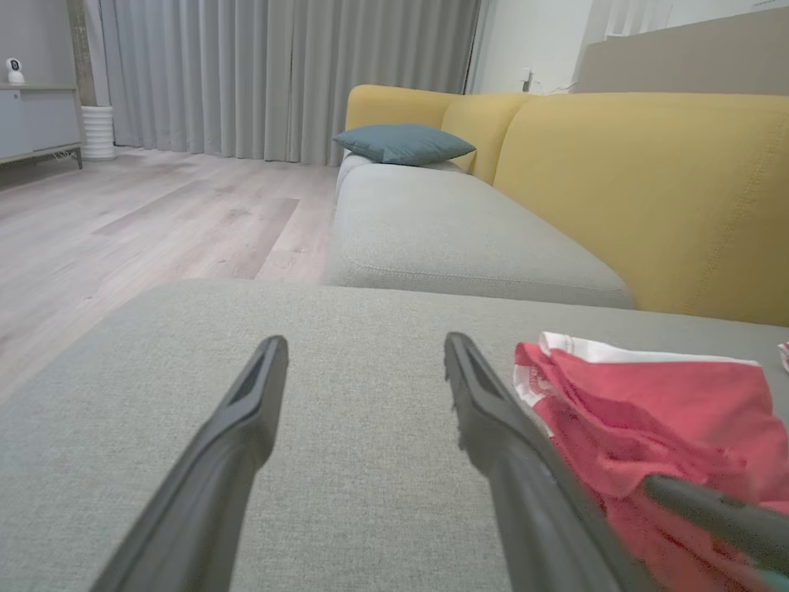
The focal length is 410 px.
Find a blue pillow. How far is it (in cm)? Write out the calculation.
Location: (391, 143)
Opposite edges: (341, 144), (472, 144)
Size in pixels = 472 - 341 = 131 px
Physical size ≈ 58.6 cm
Distance from the camera = focal length · physical size / size in pixels = 410 · 58.6 / 131 = 183.4 cm
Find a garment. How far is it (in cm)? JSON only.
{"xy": [711, 427], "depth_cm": 20.7}
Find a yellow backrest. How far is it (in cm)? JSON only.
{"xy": [722, 191], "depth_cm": 61.5}
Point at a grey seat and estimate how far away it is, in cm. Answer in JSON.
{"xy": [431, 234], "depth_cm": 77.1}
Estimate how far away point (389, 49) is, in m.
3.288
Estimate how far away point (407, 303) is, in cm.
48.4
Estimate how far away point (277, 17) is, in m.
3.152
